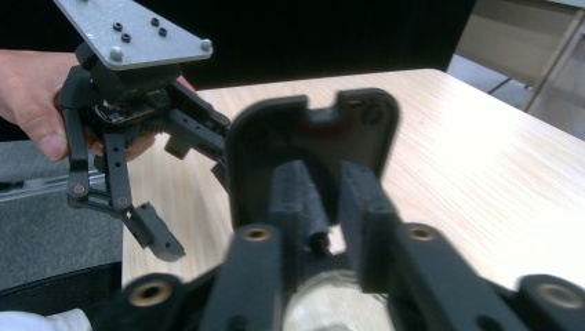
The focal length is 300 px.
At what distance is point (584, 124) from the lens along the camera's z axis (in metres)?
1.334

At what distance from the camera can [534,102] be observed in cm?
146.1

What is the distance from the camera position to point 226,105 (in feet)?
1.458

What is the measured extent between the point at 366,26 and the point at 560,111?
3.456 feet

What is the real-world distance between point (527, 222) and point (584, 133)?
59.83 inches

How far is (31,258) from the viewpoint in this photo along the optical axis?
89.8cm

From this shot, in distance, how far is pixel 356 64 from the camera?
116.2cm

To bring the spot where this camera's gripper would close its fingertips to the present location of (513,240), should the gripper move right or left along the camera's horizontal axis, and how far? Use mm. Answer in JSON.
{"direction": "right", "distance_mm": 196}

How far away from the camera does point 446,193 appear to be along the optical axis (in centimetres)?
32.1

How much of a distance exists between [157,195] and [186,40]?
0.166 metres

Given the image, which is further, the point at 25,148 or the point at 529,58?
the point at 529,58

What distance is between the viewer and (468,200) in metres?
0.315

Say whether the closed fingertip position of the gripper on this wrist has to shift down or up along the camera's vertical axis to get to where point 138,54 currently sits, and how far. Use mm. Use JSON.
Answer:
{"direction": "up", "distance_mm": 67}

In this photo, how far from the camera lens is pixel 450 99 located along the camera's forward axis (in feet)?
1.670

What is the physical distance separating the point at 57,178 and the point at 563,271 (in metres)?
1.457

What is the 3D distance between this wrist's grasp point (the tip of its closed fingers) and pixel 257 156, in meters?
0.027

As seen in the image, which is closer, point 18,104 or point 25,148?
point 18,104

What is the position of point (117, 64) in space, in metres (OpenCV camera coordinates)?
(-0.091, -0.053, 0.156)

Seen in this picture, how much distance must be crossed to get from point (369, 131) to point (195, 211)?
0.200 m

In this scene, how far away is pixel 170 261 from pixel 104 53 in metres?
0.122

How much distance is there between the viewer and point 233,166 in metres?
0.122

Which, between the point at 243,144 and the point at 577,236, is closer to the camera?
the point at 243,144

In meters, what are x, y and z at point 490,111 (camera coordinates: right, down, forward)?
(0.325, -0.089, 0.488)

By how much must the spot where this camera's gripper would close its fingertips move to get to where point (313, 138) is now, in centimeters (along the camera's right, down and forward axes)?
(-0.1, -1.7, 0.2)

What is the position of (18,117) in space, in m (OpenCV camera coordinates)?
(-0.163, -0.028, 0.177)

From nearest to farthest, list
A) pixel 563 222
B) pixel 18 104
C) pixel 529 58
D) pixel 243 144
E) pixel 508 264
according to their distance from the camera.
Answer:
pixel 243 144, pixel 18 104, pixel 508 264, pixel 563 222, pixel 529 58

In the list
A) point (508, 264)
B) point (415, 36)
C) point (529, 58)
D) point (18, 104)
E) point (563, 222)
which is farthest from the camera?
point (529, 58)
